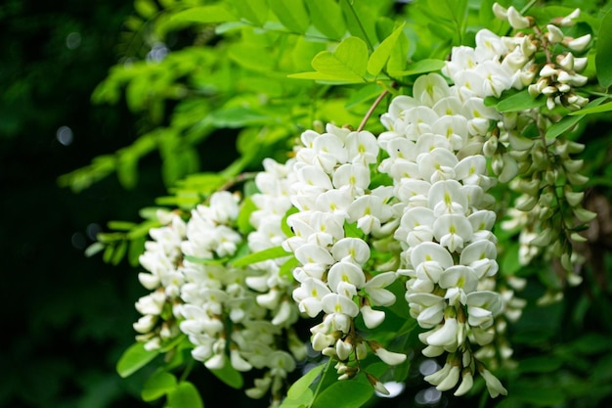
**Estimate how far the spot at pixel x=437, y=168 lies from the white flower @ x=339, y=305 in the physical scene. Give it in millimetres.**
Somewhere around 91 millimetres.

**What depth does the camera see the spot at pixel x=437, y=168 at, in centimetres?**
Looks like 54.5 centimetres.

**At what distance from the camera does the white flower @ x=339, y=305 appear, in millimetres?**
Somewhere near 524 millimetres.

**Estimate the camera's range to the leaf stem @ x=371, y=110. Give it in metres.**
I'd say 0.584 metres.

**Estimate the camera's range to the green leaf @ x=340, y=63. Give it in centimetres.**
56.4 centimetres.

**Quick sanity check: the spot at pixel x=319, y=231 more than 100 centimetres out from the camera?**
no

